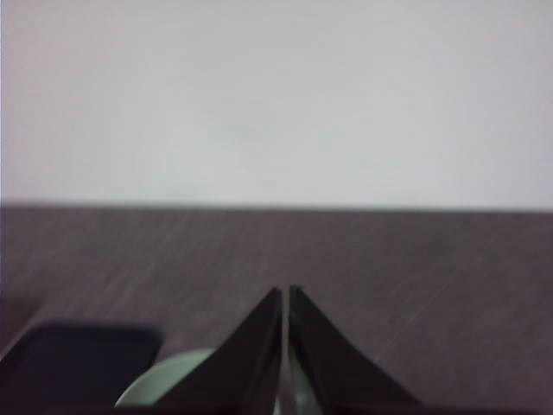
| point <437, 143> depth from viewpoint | 26in |
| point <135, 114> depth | 27in |
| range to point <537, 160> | 26in |
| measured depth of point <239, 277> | 22in |
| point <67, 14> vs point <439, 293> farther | point <67, 14> |
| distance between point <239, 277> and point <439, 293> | 11in |
